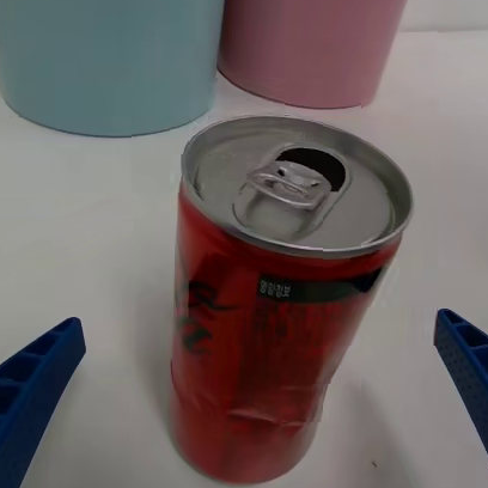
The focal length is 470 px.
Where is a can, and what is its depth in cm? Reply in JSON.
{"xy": [278, 252], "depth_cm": 8.7}
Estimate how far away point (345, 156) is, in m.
0.122
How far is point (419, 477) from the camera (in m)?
0.154
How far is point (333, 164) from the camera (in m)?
0.118
